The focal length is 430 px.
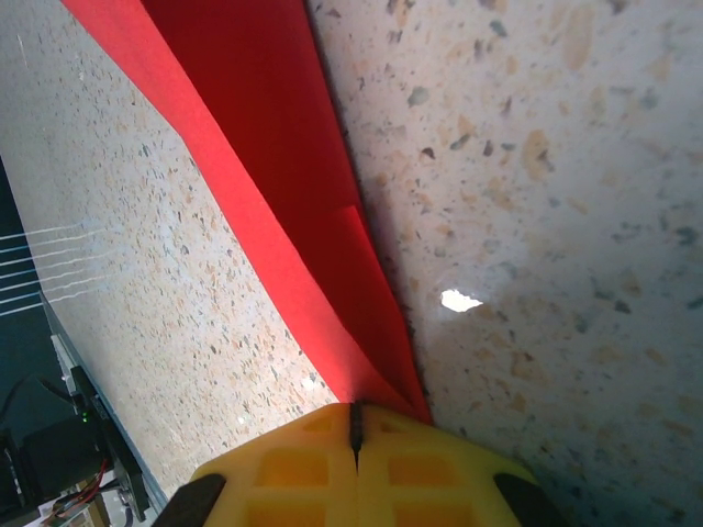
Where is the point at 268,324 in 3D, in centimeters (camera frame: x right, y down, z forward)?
(-2.3, 1.5, 11.7)

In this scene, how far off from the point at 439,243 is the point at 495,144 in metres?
0.017

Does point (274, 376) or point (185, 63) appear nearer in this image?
point (185, 63)

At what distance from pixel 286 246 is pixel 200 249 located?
0.065 metres

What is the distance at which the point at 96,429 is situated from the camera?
42.5cm

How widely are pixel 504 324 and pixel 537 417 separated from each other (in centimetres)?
1.5

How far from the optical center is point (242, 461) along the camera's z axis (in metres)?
0.066

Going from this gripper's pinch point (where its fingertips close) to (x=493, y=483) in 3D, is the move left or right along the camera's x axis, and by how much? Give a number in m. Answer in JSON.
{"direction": "right", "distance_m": 0.018}

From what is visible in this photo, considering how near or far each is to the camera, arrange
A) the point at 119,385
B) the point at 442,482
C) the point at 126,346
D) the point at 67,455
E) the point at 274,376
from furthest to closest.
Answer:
1. the point at 67,455
2. the point at 119,385
3. the point at 126,346
4. the point at 274,376
5. the point at 442,482

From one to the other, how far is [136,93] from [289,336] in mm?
100

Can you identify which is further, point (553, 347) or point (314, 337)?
point (314, 337)

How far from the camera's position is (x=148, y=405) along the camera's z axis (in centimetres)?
26.8

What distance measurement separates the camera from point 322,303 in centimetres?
8.4

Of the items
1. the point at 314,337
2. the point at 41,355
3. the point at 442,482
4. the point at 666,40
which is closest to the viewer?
the point at 666,40

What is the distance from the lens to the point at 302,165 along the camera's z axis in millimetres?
77

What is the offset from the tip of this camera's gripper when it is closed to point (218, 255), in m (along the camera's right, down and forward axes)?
(-0.042, -0.038, 0.037)

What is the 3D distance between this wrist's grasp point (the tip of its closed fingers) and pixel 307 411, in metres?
0.026

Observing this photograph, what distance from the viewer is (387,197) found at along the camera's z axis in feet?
0.238

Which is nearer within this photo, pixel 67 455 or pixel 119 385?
pixel 119 385

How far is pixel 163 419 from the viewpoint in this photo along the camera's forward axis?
0.820ft

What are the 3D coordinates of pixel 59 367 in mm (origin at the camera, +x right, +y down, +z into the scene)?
(-478, 162, 694)

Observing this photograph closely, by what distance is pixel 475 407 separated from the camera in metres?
0.071

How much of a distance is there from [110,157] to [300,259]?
148mm

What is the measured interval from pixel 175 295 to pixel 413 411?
0.123 m

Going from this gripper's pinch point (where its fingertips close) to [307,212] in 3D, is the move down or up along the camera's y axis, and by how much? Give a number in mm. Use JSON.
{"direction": "up", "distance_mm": 45}

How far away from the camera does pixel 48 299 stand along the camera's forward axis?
22.41 inches

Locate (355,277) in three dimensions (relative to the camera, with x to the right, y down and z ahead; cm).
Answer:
(0.0, 0.2, 7.9)
